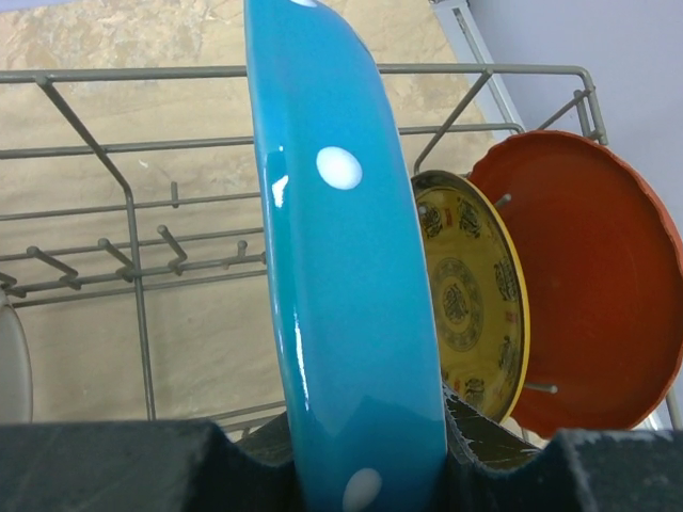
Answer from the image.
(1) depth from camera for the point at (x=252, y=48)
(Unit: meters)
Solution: 0.083
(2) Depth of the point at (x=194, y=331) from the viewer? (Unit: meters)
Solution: 0.331
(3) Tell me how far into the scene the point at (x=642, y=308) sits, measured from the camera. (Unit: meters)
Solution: 0.194
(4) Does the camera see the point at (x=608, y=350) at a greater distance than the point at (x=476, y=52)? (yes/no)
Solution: no
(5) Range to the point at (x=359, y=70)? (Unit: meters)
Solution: 0.081
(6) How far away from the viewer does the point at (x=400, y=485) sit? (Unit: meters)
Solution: 0.068
